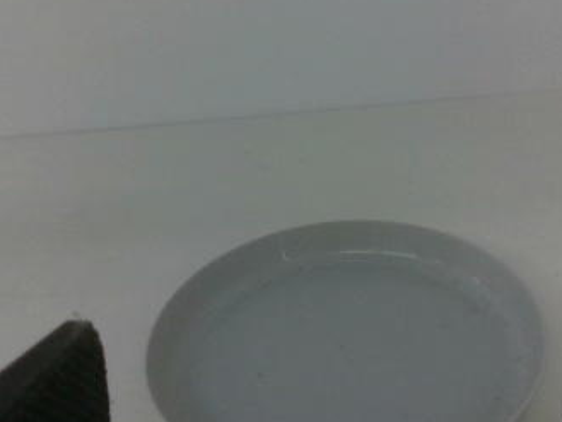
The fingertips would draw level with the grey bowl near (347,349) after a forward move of 22.3 cm.
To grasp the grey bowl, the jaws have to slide right.
